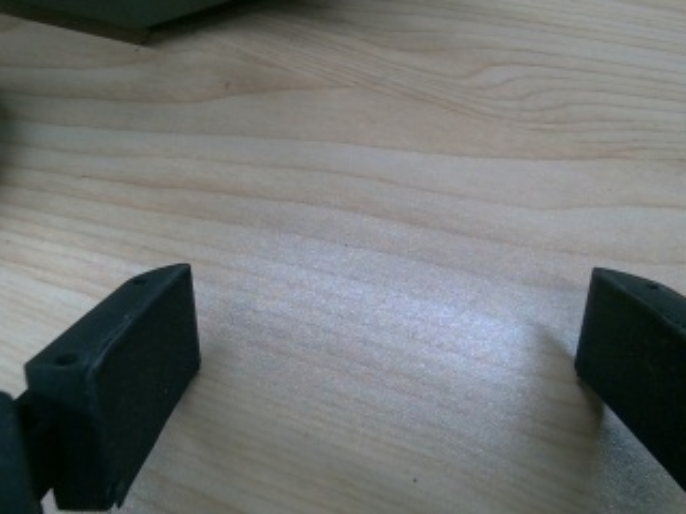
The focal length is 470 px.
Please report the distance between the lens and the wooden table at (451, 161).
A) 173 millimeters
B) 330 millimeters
A) 173 millimeters
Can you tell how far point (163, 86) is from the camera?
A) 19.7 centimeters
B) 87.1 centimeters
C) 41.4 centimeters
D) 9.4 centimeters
A) 19.7 centimeters
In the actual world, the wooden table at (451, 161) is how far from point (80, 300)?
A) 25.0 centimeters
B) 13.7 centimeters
B) 13.7 centimeters
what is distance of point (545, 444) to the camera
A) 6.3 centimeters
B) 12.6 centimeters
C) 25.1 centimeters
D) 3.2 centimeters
B) 12.6 centimeters
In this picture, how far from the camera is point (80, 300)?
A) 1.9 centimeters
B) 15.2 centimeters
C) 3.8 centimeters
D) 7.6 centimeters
B) 15.2 centimeters
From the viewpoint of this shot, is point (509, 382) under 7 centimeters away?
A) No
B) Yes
A) No
